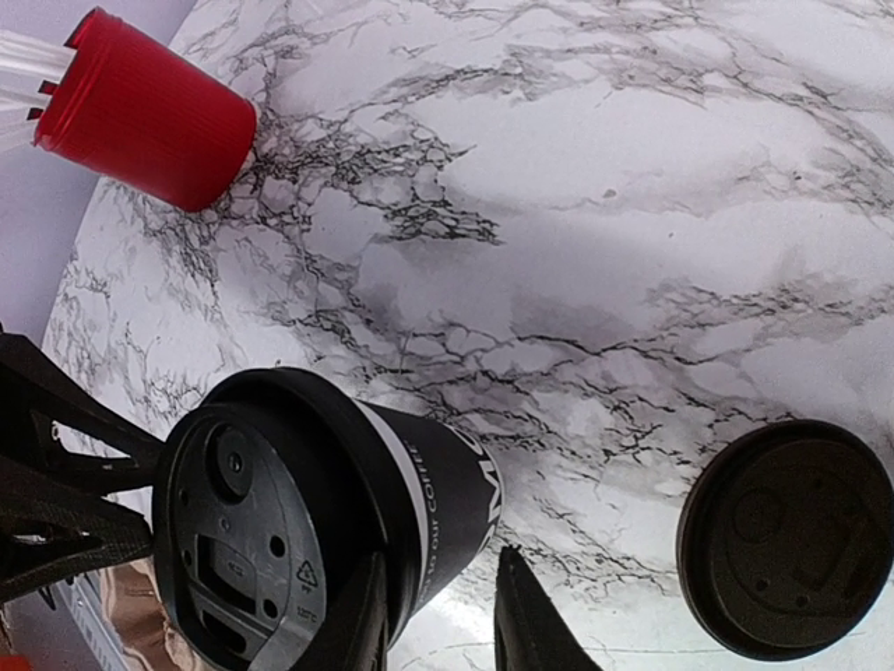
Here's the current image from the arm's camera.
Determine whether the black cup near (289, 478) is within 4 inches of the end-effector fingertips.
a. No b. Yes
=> b.
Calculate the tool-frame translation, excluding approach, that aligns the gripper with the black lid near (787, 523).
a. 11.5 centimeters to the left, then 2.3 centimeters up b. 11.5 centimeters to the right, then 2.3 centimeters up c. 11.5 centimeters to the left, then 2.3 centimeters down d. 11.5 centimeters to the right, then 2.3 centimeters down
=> d.
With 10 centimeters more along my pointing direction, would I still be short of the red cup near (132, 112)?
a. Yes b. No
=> a.
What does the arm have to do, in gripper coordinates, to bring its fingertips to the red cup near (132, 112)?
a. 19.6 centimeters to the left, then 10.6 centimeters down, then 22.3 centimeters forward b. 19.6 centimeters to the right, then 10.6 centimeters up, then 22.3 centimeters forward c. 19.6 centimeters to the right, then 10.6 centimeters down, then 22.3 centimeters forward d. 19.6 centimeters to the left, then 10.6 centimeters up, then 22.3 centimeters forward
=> d.
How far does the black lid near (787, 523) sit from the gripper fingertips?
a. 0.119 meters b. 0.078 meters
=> a.
